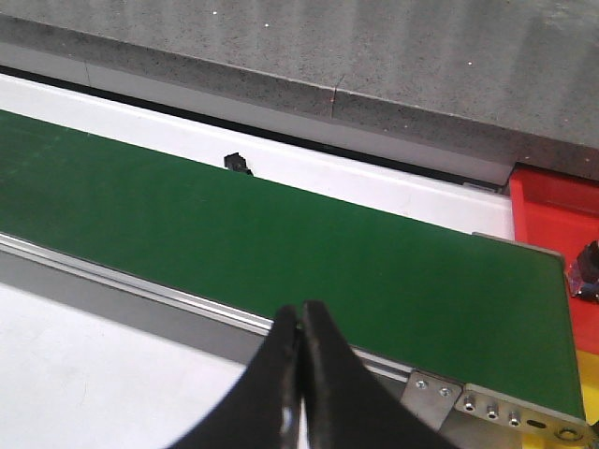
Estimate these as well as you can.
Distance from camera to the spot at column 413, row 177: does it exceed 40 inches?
no
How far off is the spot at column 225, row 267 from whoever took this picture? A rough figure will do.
35 centimetres
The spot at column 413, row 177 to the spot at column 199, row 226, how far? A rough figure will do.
31 centimetres
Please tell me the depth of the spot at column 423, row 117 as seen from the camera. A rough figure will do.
53 centimetres
